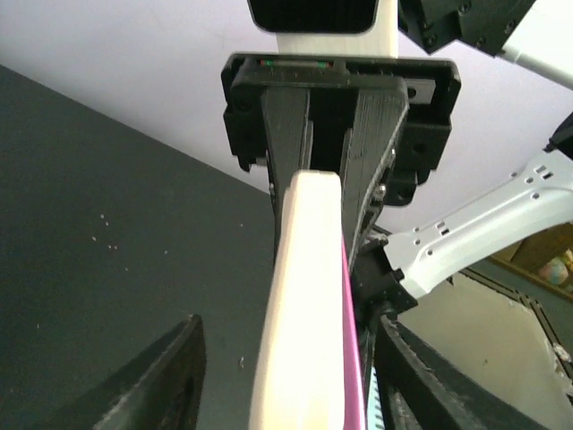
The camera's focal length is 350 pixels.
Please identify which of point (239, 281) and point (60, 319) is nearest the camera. point (60, 319)
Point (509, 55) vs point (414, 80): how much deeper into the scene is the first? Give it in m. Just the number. 0.073
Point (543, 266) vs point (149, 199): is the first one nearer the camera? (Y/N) N
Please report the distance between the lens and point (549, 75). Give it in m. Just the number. 0.240
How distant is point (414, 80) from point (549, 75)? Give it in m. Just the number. 0.162
